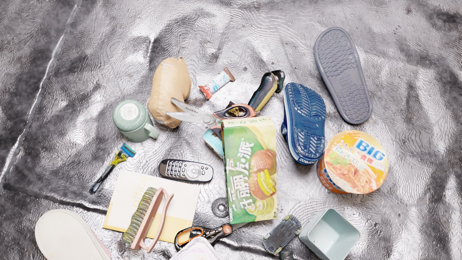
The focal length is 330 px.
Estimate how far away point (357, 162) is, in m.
0.751
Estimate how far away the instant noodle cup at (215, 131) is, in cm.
82.7
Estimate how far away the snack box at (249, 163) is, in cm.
75.5
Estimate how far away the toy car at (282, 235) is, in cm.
78.7
